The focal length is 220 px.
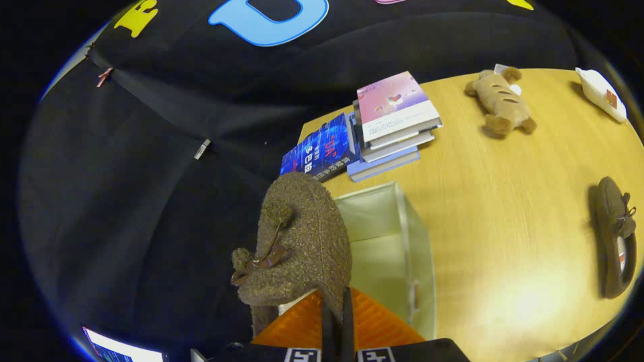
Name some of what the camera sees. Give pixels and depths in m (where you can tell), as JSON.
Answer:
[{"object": "worktop", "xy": [508, 221], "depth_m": 0.257}, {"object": "fuzzy brown shoe", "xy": [298, 242]}, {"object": "storage box", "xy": [418, 249]}]

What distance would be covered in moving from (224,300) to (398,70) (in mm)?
1130

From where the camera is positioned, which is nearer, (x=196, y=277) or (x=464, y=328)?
(x=464, y=328)

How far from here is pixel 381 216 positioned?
1.036ft

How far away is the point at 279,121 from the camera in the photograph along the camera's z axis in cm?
84.4

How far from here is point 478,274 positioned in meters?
0.25

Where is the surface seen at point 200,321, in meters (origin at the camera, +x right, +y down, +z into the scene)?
(-0.499, 0.600, 0.587)

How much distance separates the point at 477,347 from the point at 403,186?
380 mm

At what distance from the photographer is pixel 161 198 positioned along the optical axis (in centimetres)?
68.5

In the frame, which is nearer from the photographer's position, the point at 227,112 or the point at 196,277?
the point at 196,277

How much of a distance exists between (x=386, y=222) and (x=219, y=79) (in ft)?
2.48

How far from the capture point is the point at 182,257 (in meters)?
0.66

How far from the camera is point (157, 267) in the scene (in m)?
0.58

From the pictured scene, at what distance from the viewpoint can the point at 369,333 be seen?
7.5cm

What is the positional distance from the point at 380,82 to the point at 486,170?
376mm

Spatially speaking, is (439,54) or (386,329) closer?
(386,329)

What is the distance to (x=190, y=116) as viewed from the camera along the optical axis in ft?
2.53

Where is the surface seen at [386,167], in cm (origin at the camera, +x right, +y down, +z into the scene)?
(14.0, -3.6, 46.5)
